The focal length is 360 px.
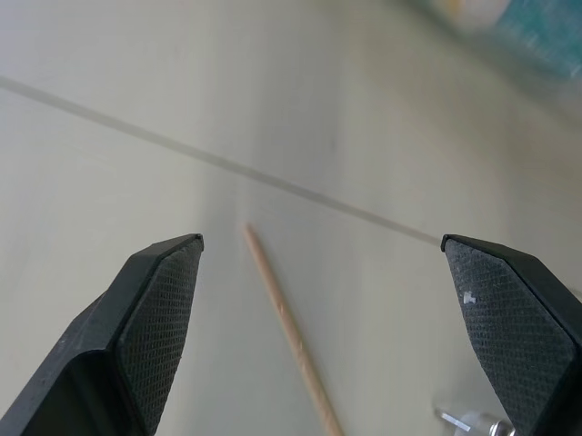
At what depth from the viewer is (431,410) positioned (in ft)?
0.660

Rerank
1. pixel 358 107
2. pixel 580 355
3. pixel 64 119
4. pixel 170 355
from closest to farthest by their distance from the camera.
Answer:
pixel 580 355 < pixel 170 355 < pixel 64 119 < pixel 358 107

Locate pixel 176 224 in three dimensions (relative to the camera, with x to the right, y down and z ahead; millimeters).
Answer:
(-55, 2, 174)

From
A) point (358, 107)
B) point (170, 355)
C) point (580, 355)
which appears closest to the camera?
point (580, 355)

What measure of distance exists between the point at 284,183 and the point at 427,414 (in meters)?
0.153

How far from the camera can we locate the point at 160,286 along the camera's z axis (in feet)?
0.242

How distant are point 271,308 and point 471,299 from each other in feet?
0.362

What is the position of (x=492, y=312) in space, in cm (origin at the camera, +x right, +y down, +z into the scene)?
(4.5, 2.0, 7.9)

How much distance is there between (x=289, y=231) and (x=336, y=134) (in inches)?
2.56

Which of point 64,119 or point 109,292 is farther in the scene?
point 64,119

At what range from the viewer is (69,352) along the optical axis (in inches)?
2.27

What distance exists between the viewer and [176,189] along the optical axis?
0.177m

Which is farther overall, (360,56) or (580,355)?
(360,56)

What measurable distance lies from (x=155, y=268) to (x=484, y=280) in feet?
0.242

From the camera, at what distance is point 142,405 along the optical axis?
6.5 centimetres

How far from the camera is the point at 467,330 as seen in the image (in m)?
0.091

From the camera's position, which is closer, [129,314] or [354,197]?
[129,314]

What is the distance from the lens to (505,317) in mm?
74

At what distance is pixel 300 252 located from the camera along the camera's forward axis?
0.192 meters

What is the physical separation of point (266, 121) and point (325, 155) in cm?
3.8

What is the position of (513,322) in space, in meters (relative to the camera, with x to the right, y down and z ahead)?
(0.045, 0.021, 0.072)

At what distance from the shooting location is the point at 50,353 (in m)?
0.059

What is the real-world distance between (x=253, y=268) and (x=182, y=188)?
0.053m
